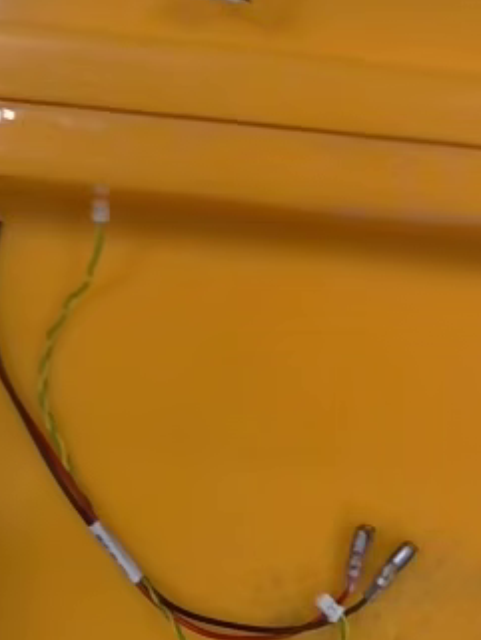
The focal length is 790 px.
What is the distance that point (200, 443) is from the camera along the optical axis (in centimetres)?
24.6

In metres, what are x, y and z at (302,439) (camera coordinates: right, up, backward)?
(0.019, -0.037, -0.244)

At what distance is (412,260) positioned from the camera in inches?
9.21

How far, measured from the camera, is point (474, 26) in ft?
0.734

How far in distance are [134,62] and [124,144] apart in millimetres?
17

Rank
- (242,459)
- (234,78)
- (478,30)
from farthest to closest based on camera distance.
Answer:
(242,459) → (478,30) → (234,78)

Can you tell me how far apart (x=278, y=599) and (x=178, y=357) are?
85mm

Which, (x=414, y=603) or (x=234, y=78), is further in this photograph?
(x=414, y=603)

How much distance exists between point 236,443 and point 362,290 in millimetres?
61

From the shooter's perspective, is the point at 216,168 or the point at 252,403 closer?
the point at 216,168

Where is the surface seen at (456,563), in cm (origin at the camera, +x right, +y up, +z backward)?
(6.9, -7.9, -24.5)

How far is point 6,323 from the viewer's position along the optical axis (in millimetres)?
246

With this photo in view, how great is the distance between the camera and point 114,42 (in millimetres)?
171

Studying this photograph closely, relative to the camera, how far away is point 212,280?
0.239m

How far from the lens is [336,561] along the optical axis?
24.8 centimetres

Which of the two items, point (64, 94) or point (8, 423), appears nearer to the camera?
point (64, 94)

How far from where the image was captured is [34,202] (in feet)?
0.790

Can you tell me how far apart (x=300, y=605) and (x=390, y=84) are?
16.6 centimetres

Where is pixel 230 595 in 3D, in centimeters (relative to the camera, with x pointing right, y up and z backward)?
(-0.3, -9.0, -25.2)

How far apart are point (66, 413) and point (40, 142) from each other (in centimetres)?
10.1

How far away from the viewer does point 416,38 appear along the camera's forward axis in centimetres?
22.5

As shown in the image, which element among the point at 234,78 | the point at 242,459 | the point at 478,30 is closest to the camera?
the point at 234,78

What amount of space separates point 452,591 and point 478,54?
6.53 inches
